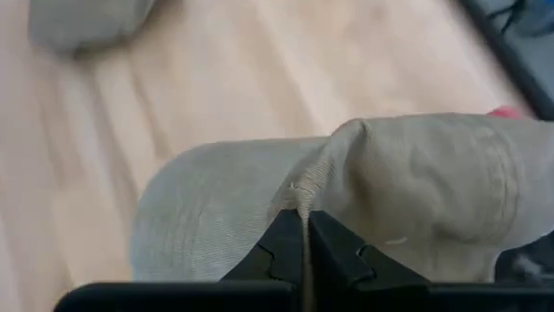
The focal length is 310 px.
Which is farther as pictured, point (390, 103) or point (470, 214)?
point (390, 103)

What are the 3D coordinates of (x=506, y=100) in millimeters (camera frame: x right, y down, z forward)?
(331, -79, 456)

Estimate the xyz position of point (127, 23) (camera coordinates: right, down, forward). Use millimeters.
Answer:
(-188, -166, 390)

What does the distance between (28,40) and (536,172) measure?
531 mm

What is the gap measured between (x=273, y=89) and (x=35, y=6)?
0.935 ft

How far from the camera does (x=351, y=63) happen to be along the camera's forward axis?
1.456ft

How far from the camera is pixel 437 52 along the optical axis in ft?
1.539

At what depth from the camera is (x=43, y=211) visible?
1.098 feet

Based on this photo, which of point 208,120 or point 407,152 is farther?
point 208,120

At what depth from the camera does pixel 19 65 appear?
385 millimetres

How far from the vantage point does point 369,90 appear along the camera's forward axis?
43.3cm

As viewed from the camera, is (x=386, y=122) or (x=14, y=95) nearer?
(x=386, y=122)

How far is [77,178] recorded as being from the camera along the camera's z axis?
0.350 metres

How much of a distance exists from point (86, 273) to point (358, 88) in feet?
1.306

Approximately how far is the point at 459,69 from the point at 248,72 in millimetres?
311

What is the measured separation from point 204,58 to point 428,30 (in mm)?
338

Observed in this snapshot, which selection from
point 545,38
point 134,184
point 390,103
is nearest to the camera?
point 134,184

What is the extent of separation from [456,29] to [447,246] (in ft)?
1.513

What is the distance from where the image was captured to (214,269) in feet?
0.417

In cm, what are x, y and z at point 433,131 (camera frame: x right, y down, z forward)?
(7.2, -1.1, 14.4)

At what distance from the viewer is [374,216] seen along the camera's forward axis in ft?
0.457

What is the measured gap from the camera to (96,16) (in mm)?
364

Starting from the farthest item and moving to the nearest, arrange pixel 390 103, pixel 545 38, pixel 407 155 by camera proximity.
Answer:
pixel 545 38
pixel 390 103
pixel 407 155
